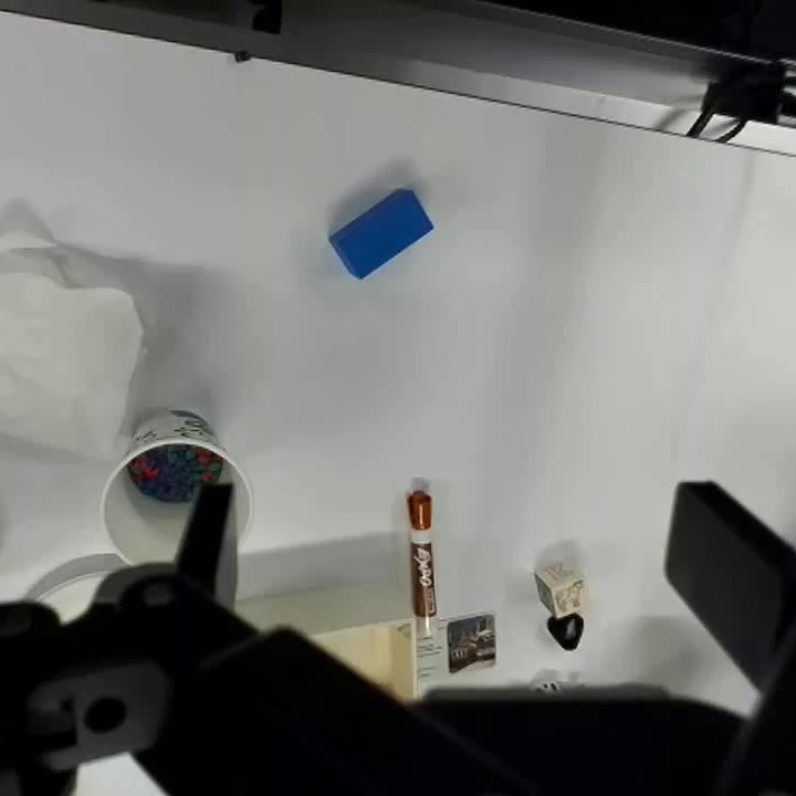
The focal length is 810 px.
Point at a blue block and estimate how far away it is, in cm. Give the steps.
Location: (389, 228)
Edges: (342, 260), (420, 205)
Size in the image = √((420 - 342)² + (260 - 205)²) = 95 px
True size ≈ 6.3 cm
Distance = focal length × true size / size in the image = 810 × 6.3 / 95 = 53.7 cm
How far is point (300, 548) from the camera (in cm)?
62.5
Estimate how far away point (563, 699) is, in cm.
9.8
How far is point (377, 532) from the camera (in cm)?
63.2
